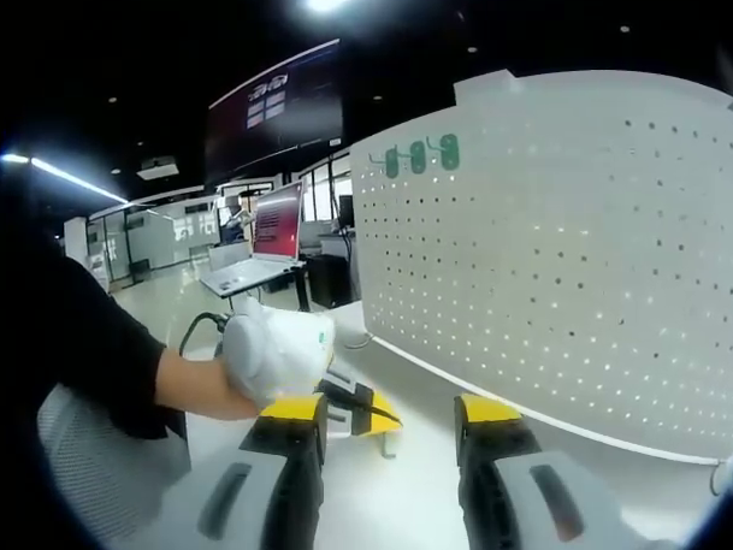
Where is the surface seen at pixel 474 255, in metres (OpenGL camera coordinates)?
(0.123, 0.022, -0.273)

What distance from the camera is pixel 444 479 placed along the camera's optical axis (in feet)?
0.601

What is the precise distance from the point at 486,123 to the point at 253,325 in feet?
0.925

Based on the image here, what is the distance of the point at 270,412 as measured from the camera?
0.089 metres

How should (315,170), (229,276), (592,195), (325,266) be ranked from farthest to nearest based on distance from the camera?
(315,170) → (325,266) → (229,276) → (592,195)

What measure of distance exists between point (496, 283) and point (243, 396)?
0.887 feet

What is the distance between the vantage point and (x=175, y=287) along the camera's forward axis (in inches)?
157.09

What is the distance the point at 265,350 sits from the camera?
5.27 inches

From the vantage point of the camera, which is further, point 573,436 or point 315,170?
point 315,170

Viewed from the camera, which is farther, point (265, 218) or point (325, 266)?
point (325, 266)

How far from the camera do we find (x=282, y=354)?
14.5cm

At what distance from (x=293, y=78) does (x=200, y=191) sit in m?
6.259

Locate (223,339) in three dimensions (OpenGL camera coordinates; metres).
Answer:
(-0.091, -0.040, -0.138)

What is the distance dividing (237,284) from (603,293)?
28.17 inches

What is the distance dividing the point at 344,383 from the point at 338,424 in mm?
44

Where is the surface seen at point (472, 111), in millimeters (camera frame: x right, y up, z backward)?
(114, 184, -223)

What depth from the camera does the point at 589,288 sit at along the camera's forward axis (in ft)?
0.552

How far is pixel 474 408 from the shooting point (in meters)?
0.089

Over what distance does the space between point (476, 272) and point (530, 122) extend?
0.592ft

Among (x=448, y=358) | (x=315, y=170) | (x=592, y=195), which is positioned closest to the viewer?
(x=592, y=195)

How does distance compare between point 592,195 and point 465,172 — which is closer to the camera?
point 592,195

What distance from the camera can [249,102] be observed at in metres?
0.624

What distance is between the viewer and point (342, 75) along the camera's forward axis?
511 mm
